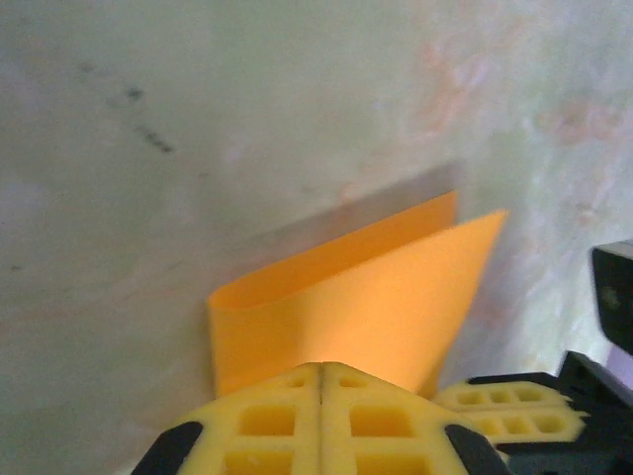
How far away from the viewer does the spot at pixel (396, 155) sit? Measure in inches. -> approx. 4.3 in
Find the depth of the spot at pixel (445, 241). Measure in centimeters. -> approx. 13.7 cm
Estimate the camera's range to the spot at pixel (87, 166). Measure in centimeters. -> approx. 6.1 cm
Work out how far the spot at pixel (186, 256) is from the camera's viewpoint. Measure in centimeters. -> approx. 7.6 cm
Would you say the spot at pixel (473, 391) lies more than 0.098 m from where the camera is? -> yes
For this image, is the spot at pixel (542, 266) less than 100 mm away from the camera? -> no
